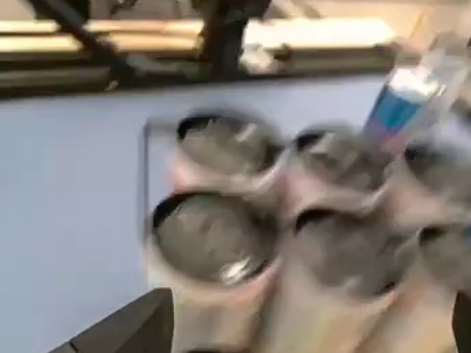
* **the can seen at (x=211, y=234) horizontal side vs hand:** Left.
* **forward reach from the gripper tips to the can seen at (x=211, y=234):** 7.2 cm.
